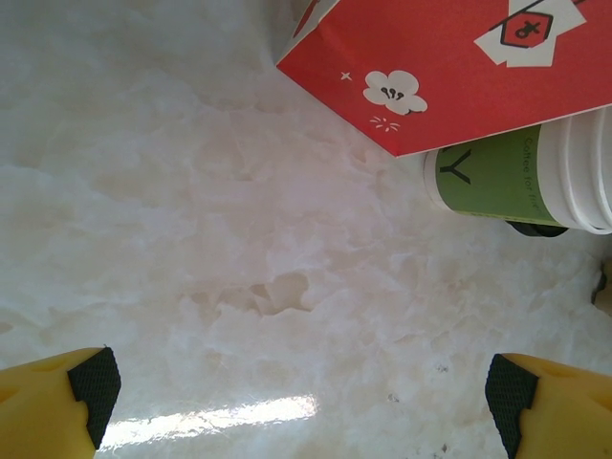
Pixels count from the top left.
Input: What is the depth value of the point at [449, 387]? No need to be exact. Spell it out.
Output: thirty-two centimetres
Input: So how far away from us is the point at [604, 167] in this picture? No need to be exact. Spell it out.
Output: seventeen centimetres
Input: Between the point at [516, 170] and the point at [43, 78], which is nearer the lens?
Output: the point at [43, 78]
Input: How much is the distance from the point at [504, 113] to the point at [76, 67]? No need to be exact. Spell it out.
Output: twenty-two centimetres
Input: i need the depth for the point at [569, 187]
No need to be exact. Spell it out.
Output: nineteen centimetres
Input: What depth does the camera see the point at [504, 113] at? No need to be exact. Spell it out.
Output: nineteen centimetres
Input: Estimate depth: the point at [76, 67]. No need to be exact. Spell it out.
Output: nineteen centimetres
